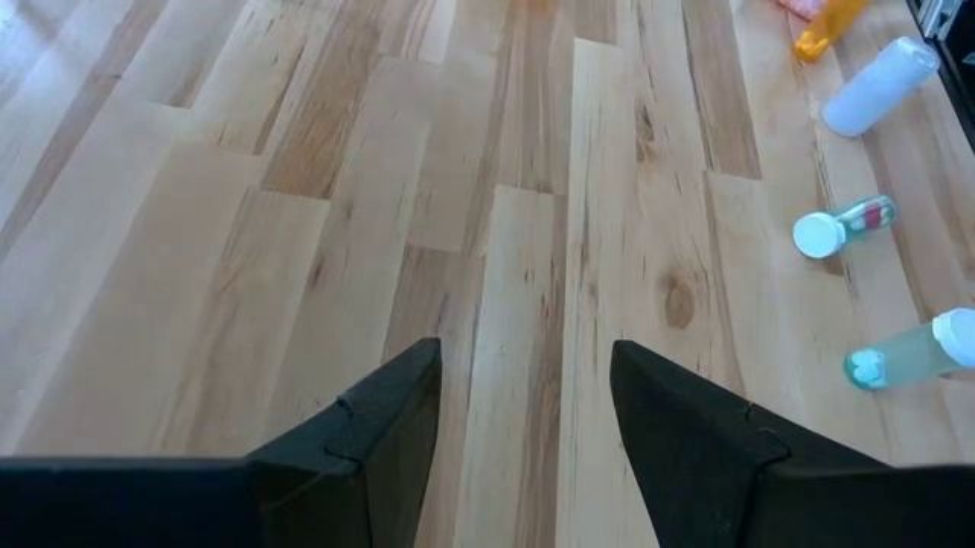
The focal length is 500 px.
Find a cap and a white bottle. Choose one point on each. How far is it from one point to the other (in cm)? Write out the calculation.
Cap: pixel (817, 230), depth ~ 29.4 cm
White bottle: pixel (905, 63), depth ~ 31.4 cm
Gap in the image plane ~ 13.1 cm
Depth gap = 31.4 - 29.4 = 2.0 cm
Straight-line distance = sqrt(gap in the image plane**2 + depth gap**2) = sqrt(13.1**2 + 2.0**2) = 13.3 cm
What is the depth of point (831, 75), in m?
0.389
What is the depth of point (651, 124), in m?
0.334
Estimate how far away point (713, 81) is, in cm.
36.3
